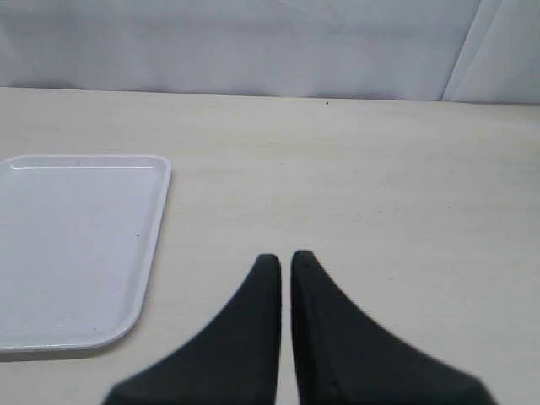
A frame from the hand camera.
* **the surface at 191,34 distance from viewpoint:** 0.692 m
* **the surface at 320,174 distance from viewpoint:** 0.536 m
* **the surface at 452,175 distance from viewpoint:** 0.549 m
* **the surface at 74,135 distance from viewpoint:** 0.581 m
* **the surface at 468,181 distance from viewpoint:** 0.539 m
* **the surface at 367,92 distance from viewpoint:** 0.751 m
